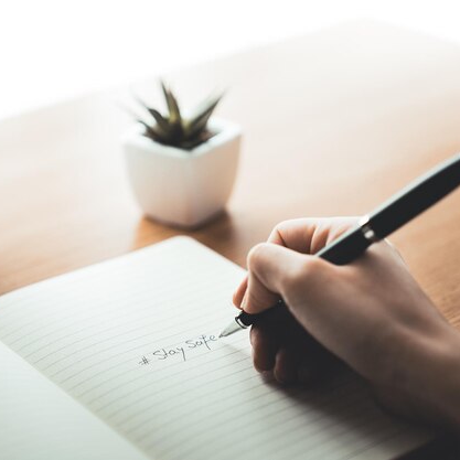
Input: What's the distance from my viewpoint to the white ceramic pot? Round it. Say it as you would aloud.
Output: Seventy-six centimetres.
Input: Do you know how wide the white ceramic pot is? Round it. Say it as you would aloud.
Output: Six centimetres.
Input: Depth reading at the black pen? Round it. Say it as you would aloud.
Output: Fifty-eight centimetres.
Input: need distance the black pen at pixel <383, 222> to the white ceramic pot at pixel <183, 175>
Round it. Say it as you would aloud.
Output: Twenty centimetres.
